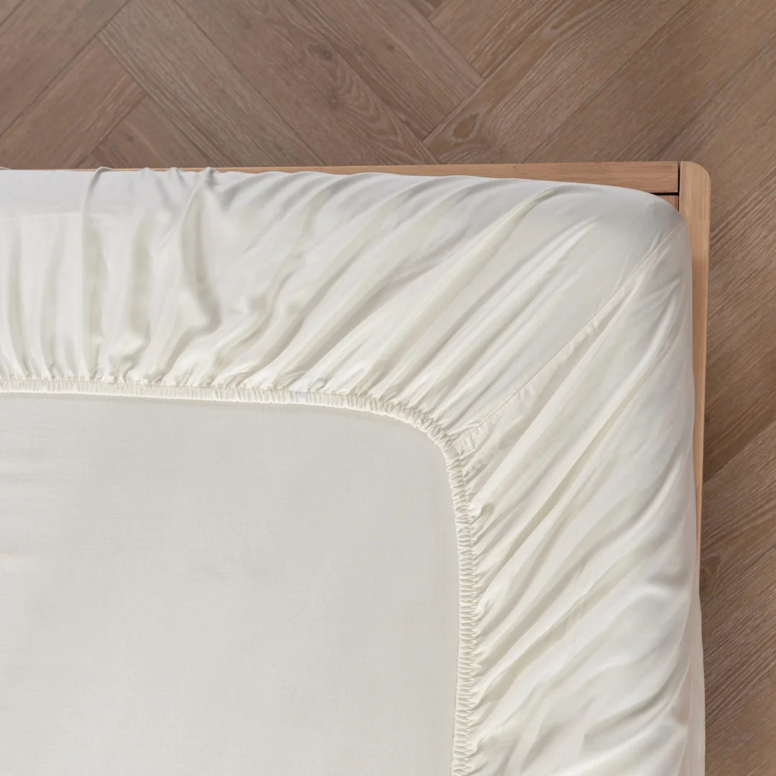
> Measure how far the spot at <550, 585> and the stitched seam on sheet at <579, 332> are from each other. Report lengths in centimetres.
approx 25.0 centimetres
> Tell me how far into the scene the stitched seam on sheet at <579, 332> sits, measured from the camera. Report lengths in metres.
The stitched seam on sheet at <579, 332> sits about 1.180 metres away.
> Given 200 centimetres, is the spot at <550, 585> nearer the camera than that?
yes
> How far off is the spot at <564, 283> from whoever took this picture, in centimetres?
Maybe 118.1 centimetres.
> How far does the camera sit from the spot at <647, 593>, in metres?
Close to 1.127 metres.
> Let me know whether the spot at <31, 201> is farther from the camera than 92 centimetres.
yes
